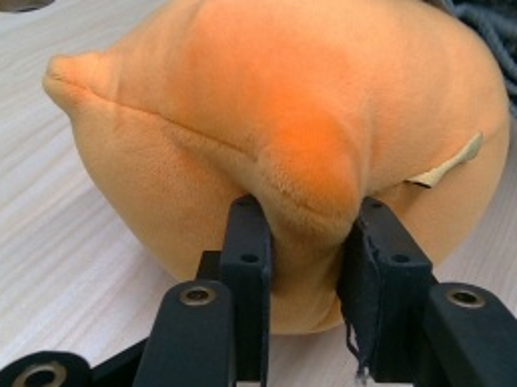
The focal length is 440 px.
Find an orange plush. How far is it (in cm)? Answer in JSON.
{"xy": [299, 91], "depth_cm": 8.8}
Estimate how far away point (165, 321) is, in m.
0.064
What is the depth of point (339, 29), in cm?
10.7
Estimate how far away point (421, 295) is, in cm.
7.5
